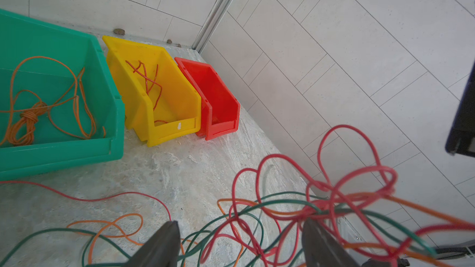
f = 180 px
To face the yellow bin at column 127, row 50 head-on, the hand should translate 20.2 cm to the left and 5.1 cm up.
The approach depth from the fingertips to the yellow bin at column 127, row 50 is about 27.8 cm.
